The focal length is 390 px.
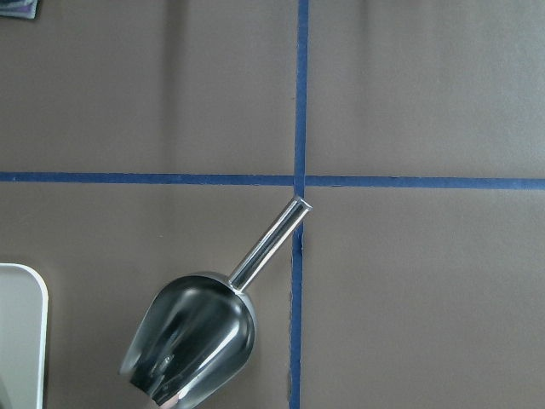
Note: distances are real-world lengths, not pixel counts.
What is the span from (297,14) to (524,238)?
0.302 meters

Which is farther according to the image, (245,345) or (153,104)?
(153,104)

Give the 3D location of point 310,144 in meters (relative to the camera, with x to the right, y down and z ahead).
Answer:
(0.036, -0.057, 0.380)

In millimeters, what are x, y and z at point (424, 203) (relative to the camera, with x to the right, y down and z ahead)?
(142, 0, 370)

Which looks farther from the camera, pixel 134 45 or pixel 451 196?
pixel 134 45

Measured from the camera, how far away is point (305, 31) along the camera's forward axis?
15.19 inches

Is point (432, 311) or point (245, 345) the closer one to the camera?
point (245, 345)

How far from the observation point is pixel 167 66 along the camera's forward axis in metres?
0.393

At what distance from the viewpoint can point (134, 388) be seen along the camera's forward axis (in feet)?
1.244

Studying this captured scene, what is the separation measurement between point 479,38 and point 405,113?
10.0cm

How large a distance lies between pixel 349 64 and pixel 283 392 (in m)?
0.319

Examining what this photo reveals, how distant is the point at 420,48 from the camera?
377 millimetres

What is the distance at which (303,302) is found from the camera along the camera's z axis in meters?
0.373

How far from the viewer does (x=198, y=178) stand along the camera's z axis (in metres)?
0.386

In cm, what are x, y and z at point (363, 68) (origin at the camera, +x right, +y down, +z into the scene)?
(8.6, -13.0, 38.0)

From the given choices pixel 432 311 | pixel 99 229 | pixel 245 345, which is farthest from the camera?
pixel 99 229

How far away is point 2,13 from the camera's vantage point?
1.325 ft

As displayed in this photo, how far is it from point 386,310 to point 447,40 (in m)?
0.263

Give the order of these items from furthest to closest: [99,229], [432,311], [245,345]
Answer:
[99,229], [432,311], [245,345]

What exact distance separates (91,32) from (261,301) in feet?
1.049

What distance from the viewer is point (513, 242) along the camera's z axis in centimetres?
36.3

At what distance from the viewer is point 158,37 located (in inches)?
15.57

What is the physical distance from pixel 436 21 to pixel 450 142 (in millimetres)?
118
